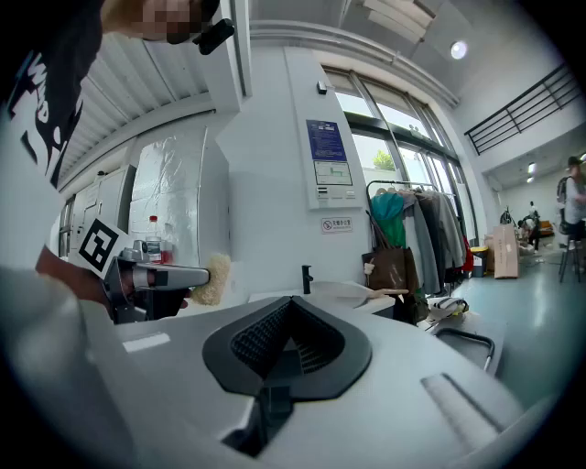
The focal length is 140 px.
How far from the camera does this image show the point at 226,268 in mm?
219

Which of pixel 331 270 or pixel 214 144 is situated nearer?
pixel 214 144

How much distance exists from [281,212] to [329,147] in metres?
0.70

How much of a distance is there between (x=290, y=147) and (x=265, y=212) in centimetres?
58.2

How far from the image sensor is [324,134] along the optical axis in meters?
1.06

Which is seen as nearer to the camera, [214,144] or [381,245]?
[214,144]

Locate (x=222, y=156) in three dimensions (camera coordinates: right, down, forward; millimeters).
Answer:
(-453, -476, 764)

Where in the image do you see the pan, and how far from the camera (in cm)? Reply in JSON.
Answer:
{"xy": [344, 289], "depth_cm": 76.9}

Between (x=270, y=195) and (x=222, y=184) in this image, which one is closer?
(x=222, y=184)

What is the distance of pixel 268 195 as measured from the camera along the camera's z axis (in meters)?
0.96

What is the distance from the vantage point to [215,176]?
0.67 metres

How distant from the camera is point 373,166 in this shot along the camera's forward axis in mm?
1530

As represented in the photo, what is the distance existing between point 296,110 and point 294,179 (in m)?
0.78

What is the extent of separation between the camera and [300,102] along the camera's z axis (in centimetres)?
110.3

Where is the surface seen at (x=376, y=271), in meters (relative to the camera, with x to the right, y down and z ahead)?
(0.559, 0.276, 0.833)

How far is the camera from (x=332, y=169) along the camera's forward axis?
1016 millimetres

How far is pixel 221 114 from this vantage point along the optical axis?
3.316 feet

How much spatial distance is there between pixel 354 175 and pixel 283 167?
58.2cm
